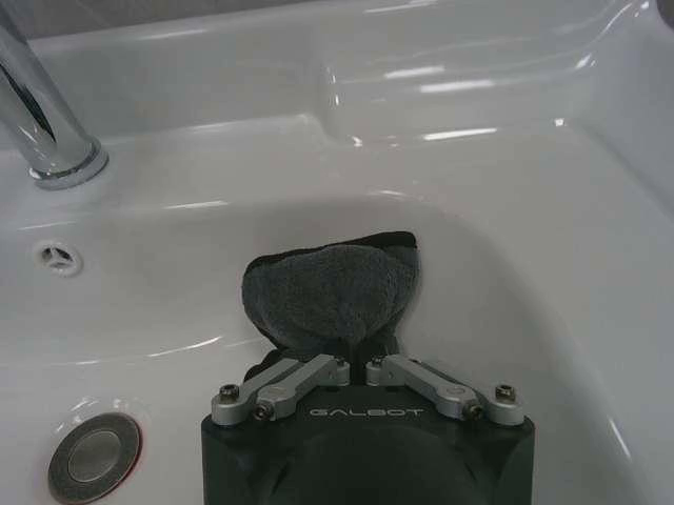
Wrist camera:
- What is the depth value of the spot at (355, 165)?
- Roughly 25.8 cm.
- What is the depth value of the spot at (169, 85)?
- Roughly 28.0 cm.
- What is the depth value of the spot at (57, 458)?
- Roughly 28.3 cm.
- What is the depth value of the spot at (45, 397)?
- Roughly 29.6 cm.
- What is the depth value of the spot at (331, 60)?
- Roughly 27.2 cm.
